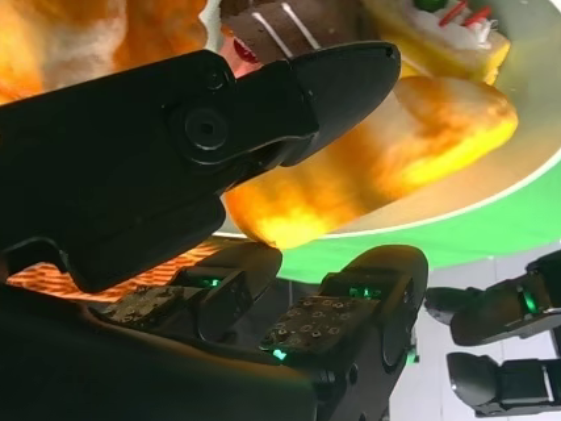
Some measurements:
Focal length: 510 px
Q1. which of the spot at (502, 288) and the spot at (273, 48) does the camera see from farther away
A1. spot at (502, 288)

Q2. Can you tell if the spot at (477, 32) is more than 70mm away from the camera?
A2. yes

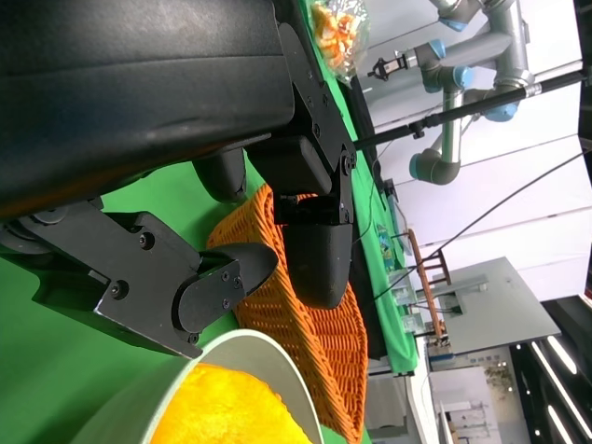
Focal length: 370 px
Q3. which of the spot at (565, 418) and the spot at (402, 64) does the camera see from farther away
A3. spot at (565, 418)

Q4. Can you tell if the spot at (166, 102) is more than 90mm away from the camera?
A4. no

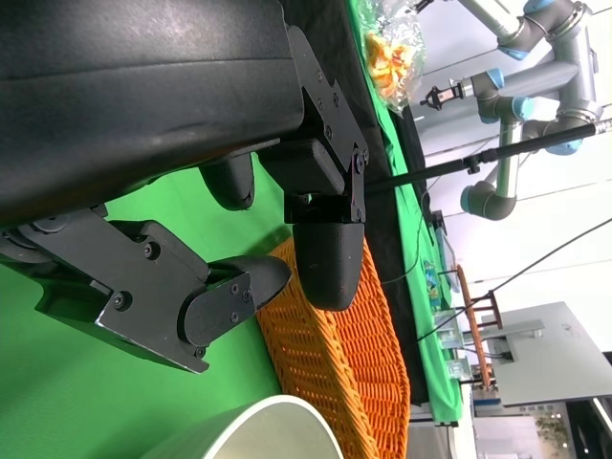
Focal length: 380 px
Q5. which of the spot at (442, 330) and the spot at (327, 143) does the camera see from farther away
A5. spot at (442, 330)

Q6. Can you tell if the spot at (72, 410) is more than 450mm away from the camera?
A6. no

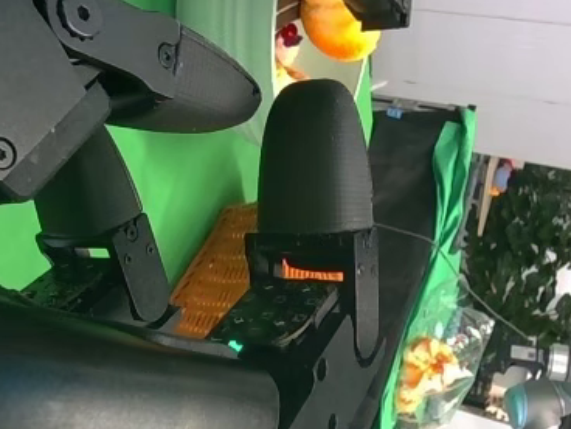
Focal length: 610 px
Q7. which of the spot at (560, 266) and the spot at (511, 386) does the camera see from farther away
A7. spot at (560, 266)

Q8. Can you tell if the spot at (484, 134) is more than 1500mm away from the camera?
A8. yes

